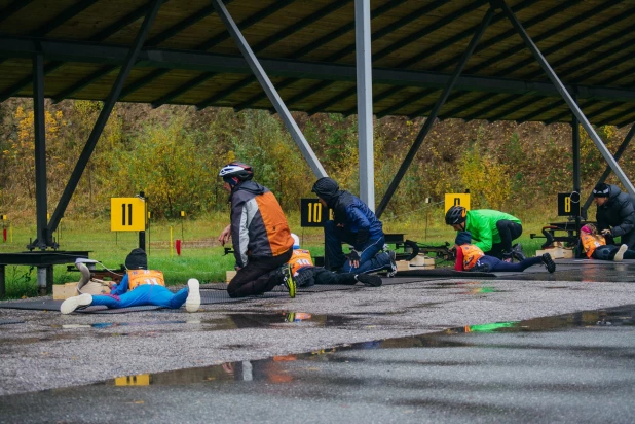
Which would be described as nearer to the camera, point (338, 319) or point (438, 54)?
point (338, 319)

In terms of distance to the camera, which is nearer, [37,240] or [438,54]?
[37,240]

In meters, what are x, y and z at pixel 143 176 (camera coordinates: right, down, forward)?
(-11.02, -2.24, 73.12)

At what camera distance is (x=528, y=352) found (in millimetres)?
8562

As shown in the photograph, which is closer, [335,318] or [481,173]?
[335,318]

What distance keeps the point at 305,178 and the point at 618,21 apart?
51300mm

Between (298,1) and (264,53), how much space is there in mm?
2130

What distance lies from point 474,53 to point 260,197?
39.1ft

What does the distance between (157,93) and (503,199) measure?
47.0 metres

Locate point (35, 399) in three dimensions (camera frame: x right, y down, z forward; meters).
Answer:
(-1.66, 1.10, 6.79)

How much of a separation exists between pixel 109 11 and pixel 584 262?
397 inches

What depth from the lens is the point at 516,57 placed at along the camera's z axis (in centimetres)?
2622

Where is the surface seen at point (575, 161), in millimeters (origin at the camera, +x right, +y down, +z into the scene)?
(6979, -1374, 31203)

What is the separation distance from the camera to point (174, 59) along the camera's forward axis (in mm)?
20297

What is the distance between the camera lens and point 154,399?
22.0ft

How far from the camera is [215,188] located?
74.4m

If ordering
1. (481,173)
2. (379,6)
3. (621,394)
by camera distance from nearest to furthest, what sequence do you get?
(621,394), (379,6), (481,173)

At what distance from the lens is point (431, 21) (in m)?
22.8

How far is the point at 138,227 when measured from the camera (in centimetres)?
1709

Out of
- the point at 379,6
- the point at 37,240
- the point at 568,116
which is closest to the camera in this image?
the point at 37,240

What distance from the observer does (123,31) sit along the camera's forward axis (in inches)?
752

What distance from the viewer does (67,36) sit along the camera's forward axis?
61.2ft

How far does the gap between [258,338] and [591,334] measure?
110 inches
